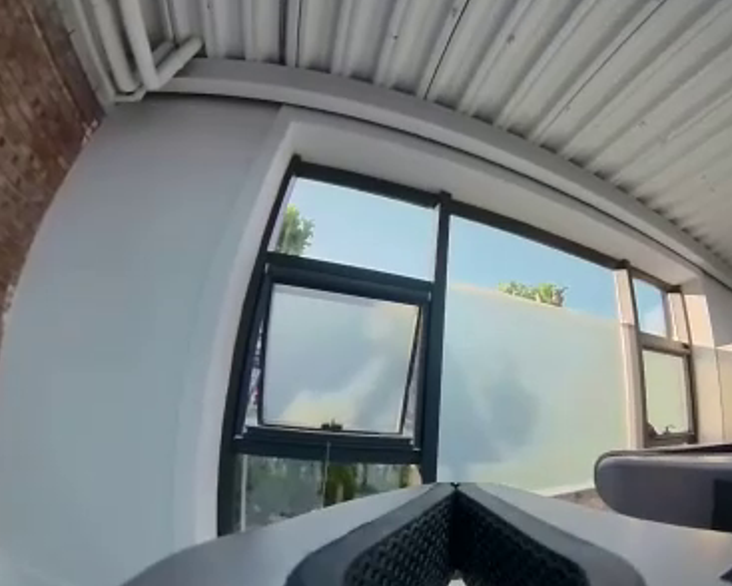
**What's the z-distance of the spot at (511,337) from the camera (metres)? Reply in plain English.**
1.62 metres.

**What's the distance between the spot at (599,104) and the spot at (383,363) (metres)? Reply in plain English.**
Just about 1.91 metres.

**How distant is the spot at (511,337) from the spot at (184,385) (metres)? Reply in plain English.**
Around 1.63 metres.

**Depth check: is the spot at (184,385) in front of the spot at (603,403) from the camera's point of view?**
Yes.

